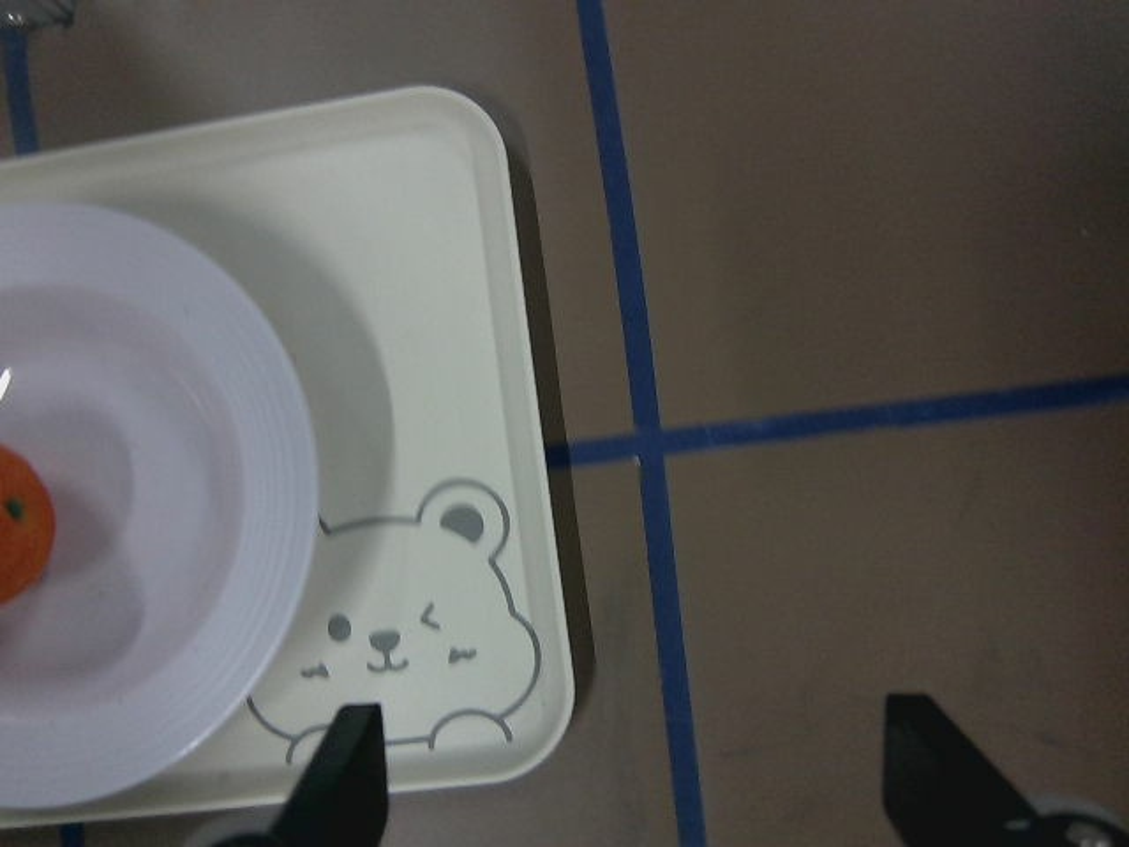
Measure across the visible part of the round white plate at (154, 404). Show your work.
True span ≈ 20.7 cm
Edges: (158, 230), (158, 772)
Span in the image = 772 - 230 = 542 px
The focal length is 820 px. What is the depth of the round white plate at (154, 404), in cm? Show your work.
Depth = focal length · true span / span in the image = 820 · 20.7 / 542 = 31.3 cm
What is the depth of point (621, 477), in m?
0.310
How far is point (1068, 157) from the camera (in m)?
0.299
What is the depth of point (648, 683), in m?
0.304
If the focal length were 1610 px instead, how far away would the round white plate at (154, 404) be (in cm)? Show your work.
Depth = focal length · true span / span in the image = 1610 · 20.7 / 542 = 61.5 cm
